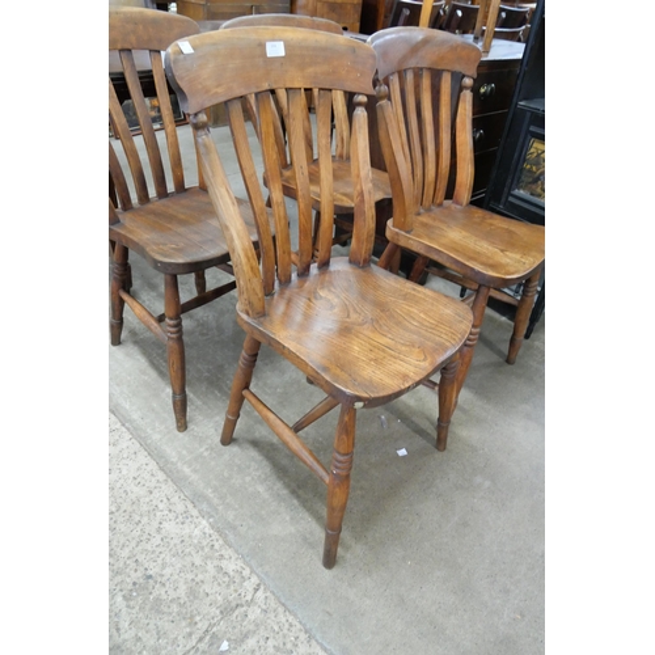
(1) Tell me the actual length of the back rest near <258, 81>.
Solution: It's 17.3 in long.
